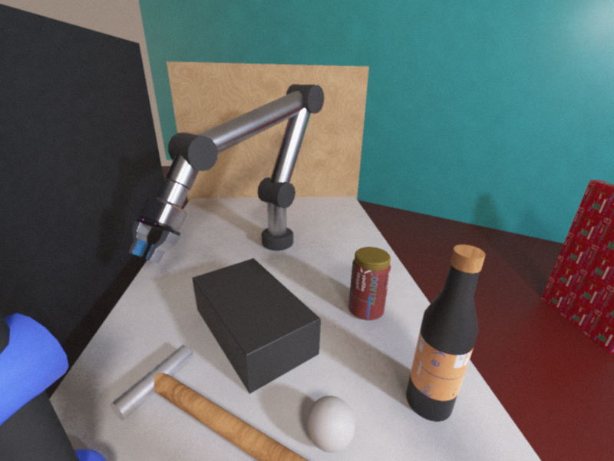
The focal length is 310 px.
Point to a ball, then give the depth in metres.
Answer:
(330, 424), 0.342 metres

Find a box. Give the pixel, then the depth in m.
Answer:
(256, 322), 0.453 m

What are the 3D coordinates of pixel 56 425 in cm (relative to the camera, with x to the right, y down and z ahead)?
(-21.2, 16.5, 26.6)

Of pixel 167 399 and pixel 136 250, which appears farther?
pixel 136 250

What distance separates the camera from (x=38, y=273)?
1.711 feet

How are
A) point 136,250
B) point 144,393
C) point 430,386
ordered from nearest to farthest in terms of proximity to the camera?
point 430,386 < point 144,393 < point 136,250

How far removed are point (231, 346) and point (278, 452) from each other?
15.2 centimetres

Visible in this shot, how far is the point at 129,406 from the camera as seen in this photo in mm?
390

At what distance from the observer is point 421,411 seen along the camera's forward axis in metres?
0.401

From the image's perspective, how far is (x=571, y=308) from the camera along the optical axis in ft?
5.670

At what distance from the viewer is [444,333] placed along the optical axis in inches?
13.58

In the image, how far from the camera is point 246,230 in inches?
35.56

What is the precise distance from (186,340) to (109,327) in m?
0.144

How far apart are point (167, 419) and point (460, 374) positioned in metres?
0.364

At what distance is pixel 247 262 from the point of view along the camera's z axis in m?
0.603

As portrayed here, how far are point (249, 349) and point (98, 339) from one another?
29.1cm

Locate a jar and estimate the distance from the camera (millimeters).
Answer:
(369,283), 527 millimeters

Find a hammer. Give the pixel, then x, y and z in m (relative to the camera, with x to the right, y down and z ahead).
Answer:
(199,409), at (-0.131, 0.219, 0.384)

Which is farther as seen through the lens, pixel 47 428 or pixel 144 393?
pixel 144 393

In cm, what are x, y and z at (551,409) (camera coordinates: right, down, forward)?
(99.0, 72.3, 126.9)

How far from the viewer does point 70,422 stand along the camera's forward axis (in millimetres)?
390
